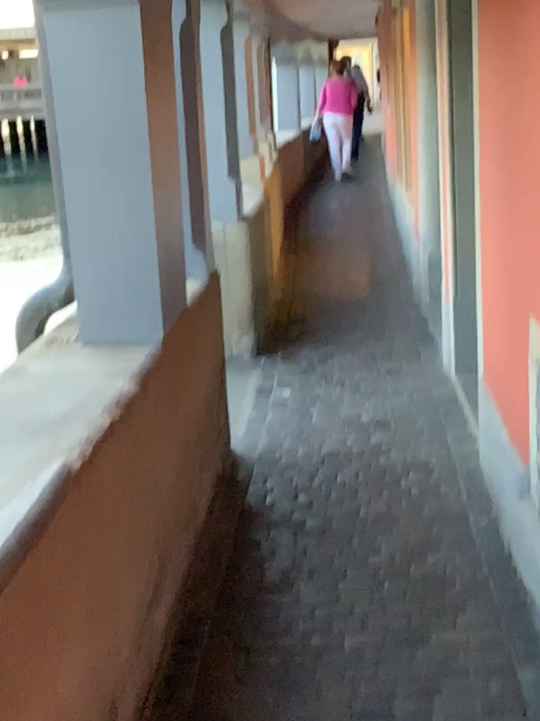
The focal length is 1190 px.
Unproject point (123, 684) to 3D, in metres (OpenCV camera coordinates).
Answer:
(-0.32, 0.72, 2.60)

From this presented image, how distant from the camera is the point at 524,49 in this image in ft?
9.63

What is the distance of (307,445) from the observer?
455cm

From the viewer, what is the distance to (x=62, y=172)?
3220 mm

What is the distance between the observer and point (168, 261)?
3791 mm

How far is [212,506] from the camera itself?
3.96 meters

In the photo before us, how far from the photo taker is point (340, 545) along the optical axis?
11.9 ft

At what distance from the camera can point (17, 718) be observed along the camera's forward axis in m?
1.81

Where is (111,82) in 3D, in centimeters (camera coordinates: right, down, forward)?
(-43, -75, 321)

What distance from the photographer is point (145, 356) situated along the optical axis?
10.7 ft

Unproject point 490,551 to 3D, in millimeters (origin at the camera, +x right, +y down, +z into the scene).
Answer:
(654, 565, 3514)

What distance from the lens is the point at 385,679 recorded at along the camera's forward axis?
9.18 ft
